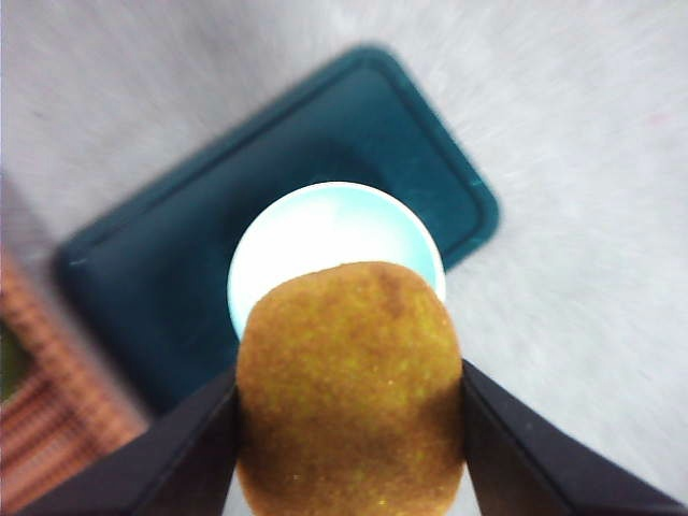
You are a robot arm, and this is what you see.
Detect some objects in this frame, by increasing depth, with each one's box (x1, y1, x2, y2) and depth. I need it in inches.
- brown woven basket: [0, 253, 146, 514]; 12.0 in
- white bowl: [227, 182, 445, 339]; 12.5 in
- dark teal tray: [56, 47, 498, 412]; 12.6 in

